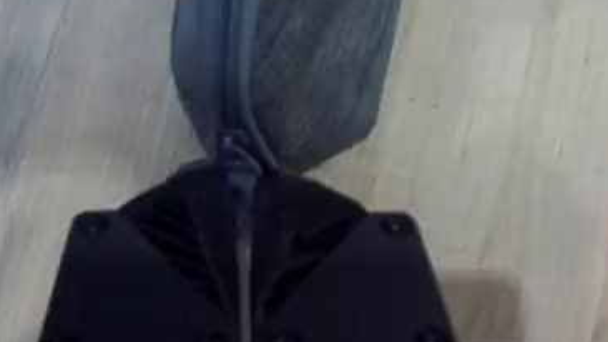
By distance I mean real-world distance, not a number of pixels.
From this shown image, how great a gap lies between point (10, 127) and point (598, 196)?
230mm

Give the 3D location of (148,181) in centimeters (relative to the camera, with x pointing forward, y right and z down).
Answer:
(23.5, -6.1, 0.4)

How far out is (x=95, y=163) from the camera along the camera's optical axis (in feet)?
0.766

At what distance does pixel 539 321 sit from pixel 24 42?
228 mm

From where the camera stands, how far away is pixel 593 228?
24.4 cm

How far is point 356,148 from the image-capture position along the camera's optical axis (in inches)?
9.46

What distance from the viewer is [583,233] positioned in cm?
24.4

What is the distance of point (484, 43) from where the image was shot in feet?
0.805

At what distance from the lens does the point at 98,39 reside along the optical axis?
0.236 m

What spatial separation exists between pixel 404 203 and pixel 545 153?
0.058 meters

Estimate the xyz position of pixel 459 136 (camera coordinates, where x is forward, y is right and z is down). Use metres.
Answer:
(0.243, 0.060, -0.014)

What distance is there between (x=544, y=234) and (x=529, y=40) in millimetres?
76

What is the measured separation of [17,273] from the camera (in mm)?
230

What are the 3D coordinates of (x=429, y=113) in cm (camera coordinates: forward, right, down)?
(24.3, 4.8, -2.3)

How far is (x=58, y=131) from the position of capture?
23.3cm

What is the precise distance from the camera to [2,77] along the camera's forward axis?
233mm

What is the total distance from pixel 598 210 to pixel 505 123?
4.7 centimetres

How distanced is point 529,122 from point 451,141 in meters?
0.031
